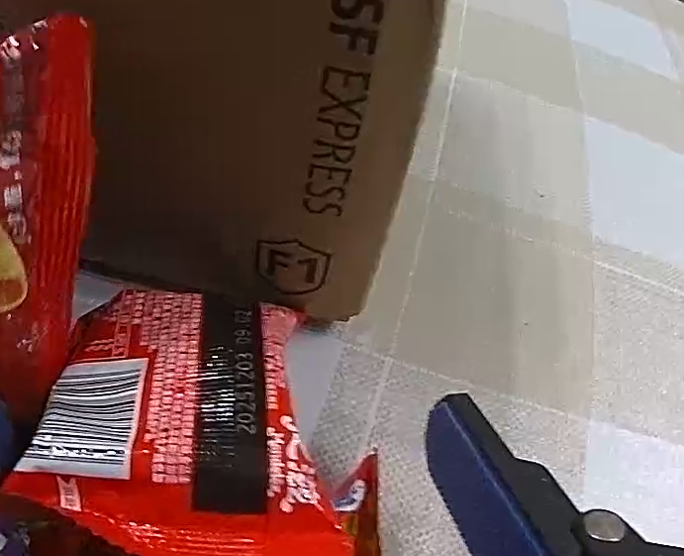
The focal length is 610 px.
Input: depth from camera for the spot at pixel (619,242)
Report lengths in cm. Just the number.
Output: 20.8
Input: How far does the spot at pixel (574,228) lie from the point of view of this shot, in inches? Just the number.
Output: 8.2
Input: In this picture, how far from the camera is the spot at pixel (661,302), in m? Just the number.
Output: 0.194
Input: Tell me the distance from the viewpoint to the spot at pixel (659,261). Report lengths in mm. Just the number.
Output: 207
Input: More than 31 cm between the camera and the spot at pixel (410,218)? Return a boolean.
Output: false
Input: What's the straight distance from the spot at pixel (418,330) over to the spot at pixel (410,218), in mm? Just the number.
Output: 42
